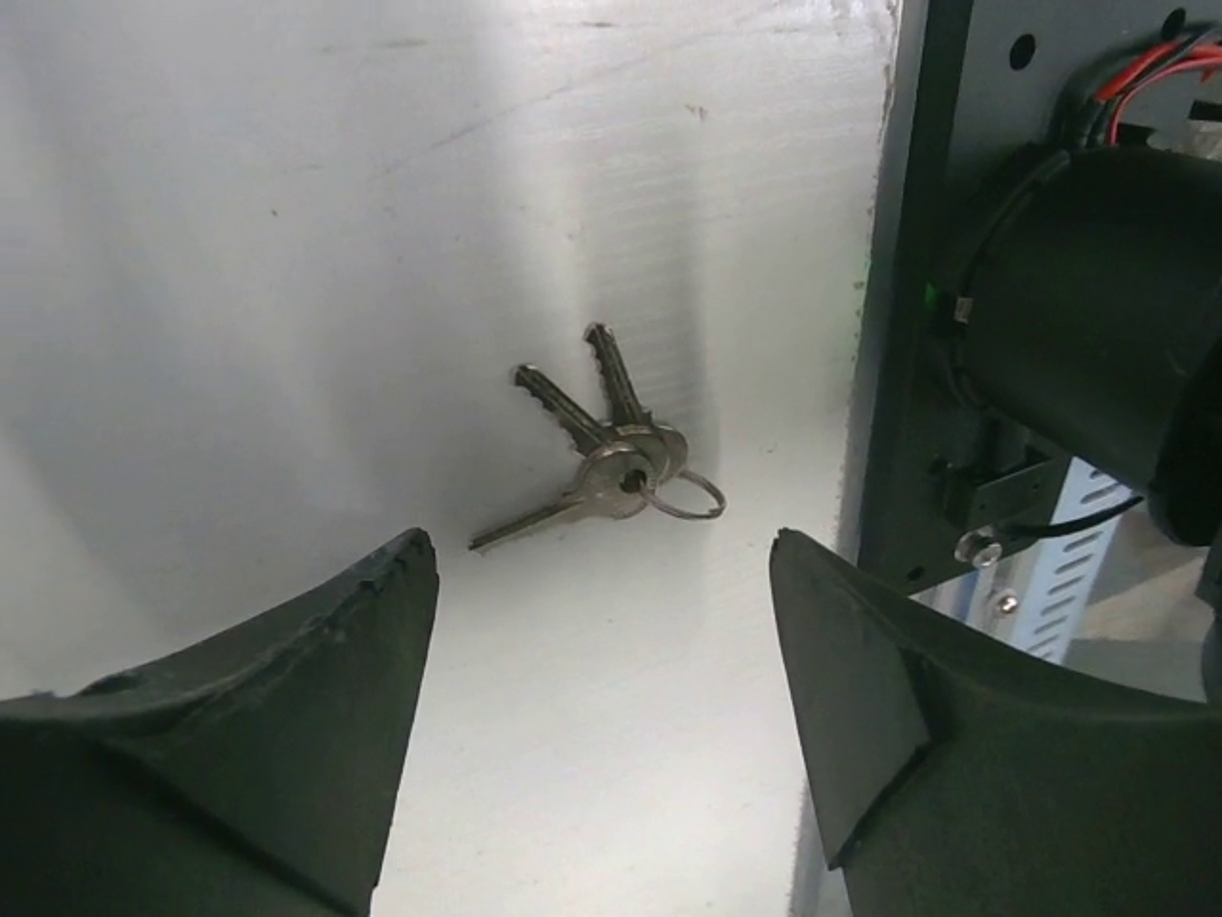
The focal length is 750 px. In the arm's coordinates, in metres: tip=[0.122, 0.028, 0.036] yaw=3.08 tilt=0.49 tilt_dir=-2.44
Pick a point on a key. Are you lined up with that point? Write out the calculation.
Key: pixel (596, 491)
Going straight down, the gripper lands at: (576, 501)
Error right in the image ≈ 0.005 m
Error up in the image ≈ 0.002 m
Image right, in the arm's axes = (cos(yaw), sin(yaw)) = (cos(3.08), sin(3.08)) = (-0.998, 0.062)
Image up, in the arm's axes = (-sin(yaw), cos(yaw)) = (-0.062, -0.998)
Move = error right × image right + error up × image up = 0.005 × (-0.998, 0.062) + 0.002 × (-0.062, -0.998) = (-0.005, -0.002) m
Goal = tip + move = (0.122, 0.028) + (-0.005, -0.002) = (0.117, 0.026) m
Length of the move = √((-0.005)² + (-0.002)²) = 0.005 m
Lined up (within 0.02 m)? 0.005 < 0.02, so yes
